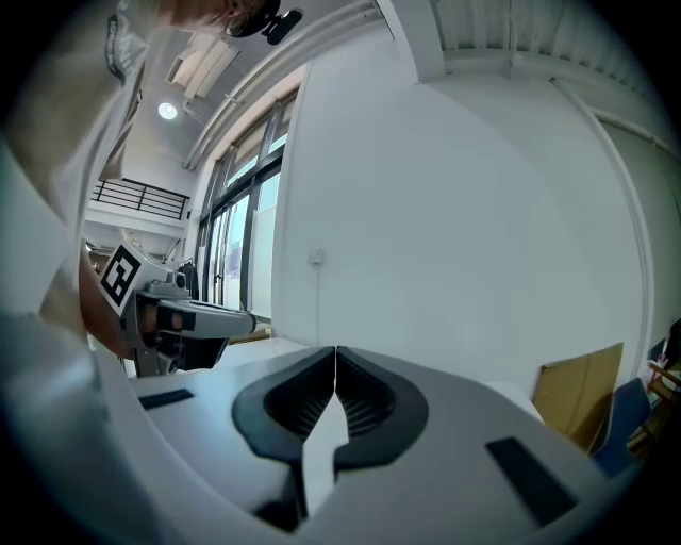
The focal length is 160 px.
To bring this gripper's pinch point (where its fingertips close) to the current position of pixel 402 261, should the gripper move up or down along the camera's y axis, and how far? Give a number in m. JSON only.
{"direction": "up", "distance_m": 0.086}

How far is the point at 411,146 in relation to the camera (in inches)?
25.68

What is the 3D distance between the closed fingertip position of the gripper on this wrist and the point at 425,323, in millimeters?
601

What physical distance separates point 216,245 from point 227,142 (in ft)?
9.251

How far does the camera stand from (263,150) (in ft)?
6.165

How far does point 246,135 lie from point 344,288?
14.136 ft

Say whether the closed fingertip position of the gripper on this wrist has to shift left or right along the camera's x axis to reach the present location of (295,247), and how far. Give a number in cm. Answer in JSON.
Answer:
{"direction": "left", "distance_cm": 27.1}

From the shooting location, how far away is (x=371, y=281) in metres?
0.707

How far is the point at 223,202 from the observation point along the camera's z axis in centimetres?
234.1

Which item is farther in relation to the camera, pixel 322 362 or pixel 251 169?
pixel 251 169

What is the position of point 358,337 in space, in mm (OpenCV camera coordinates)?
(83, 321, 712)

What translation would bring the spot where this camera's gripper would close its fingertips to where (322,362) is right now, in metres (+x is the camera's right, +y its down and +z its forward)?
(-0.003, 0.003, -0.019)

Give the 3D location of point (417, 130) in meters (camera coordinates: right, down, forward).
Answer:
(0.406, -0.730, 0.636)

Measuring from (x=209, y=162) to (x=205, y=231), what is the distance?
7.117ft

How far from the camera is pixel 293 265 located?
0.958 meters

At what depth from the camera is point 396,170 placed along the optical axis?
0.686m

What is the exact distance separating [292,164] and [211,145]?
4.275 m

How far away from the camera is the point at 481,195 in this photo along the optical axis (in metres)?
0.494

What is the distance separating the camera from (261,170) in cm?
176.7

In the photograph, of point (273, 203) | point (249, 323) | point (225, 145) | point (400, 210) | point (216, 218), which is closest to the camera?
point (249, 323)

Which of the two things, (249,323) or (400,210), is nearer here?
(249,323)

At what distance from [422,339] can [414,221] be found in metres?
0.485

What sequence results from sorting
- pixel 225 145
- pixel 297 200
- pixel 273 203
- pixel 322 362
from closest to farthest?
1. pixel 322 362
2. pixel 297 200
3. pixel 273 203
4. pixel 225 145

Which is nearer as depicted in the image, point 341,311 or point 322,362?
point 322,362

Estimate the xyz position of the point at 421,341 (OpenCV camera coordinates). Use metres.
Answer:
(0.327, 0.288, 0.571)

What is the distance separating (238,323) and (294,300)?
0.809 metres

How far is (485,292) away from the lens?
0.473 m
